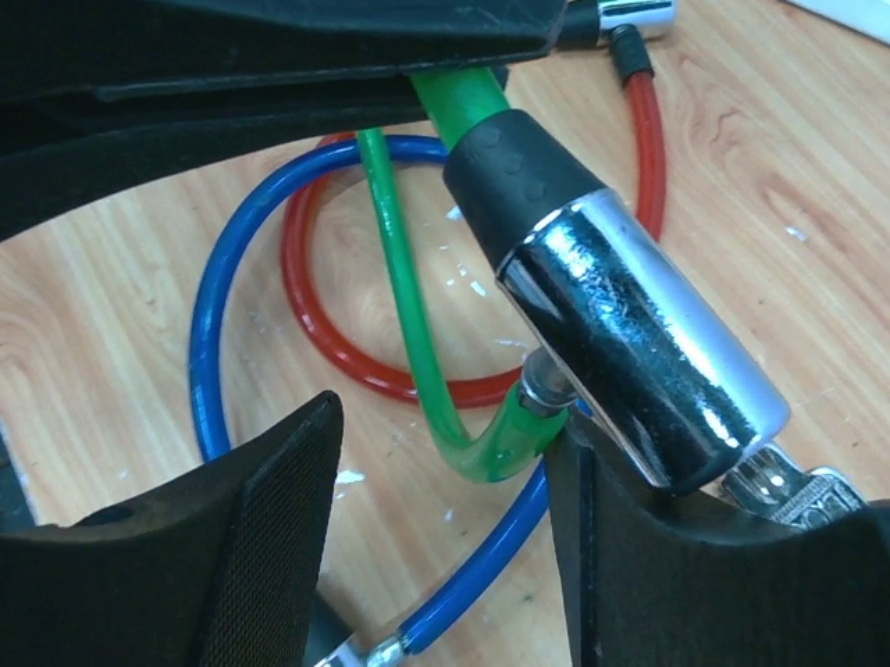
The chrome barrel — how wide is it in reality (cm)? Just the number. 1.9
How long is the chrome barrel in reality (cm)? Just the number. 3.7
Estimate how far from the lens the chrome barrel is. Measure in cm. Just the number. 7.0
